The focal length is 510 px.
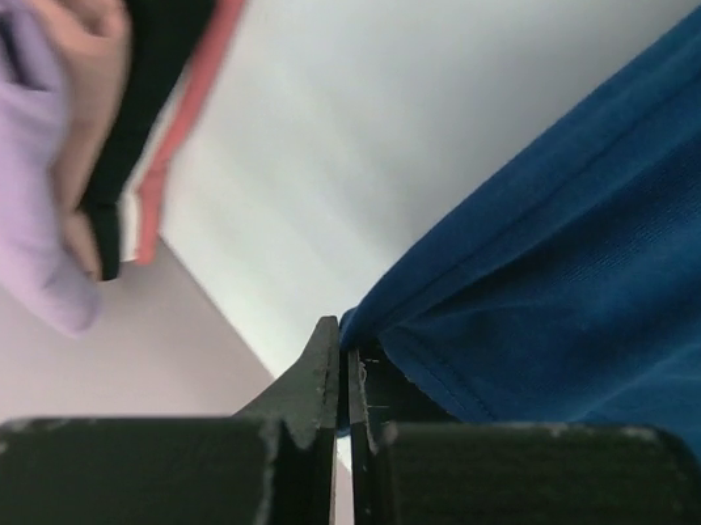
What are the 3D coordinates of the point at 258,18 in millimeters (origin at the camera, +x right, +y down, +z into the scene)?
(-39, -103, 217)

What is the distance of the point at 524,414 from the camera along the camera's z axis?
0.575 feet

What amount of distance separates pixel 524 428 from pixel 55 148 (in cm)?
20.7

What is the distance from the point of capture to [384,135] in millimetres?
202

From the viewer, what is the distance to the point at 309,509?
5.6cm

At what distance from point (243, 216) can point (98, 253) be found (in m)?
0.094

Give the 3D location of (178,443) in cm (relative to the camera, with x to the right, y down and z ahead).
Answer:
(-1.1, 1.2, 3.4)

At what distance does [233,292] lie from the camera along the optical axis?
0.322 m

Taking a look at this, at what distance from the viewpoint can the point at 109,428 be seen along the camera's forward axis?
1.35 inches

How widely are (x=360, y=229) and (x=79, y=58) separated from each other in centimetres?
12.8

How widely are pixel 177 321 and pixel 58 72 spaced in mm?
252

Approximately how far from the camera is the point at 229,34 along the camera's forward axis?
0.745 ft

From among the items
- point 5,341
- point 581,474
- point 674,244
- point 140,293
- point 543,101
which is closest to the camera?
point 581,474

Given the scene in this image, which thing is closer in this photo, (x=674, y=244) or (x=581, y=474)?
(x=581, y=474)

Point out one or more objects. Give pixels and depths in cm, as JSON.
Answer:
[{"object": "navy shirt", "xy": [585, 278], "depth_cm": 14.4}]

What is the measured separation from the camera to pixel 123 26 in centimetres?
19.5

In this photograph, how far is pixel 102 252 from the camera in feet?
1.005

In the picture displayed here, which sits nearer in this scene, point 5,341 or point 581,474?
point 581,474
